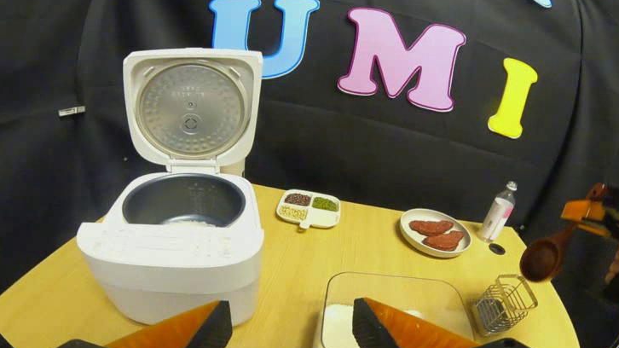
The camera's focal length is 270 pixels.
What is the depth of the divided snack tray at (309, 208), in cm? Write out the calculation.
Physical size: about 16.0 cm
Edges: (277, 204), (339, 218)
Size in pixels = sqrt((339 - 277)^2 + (218 - 204)^2) = 64 px
Distance from the camera = focal length * physical size / size in pixels = 270 * 16.0 / 64 = 67.5 cm
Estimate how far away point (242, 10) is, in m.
0.653
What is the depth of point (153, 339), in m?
0.091
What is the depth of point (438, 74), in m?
0.625
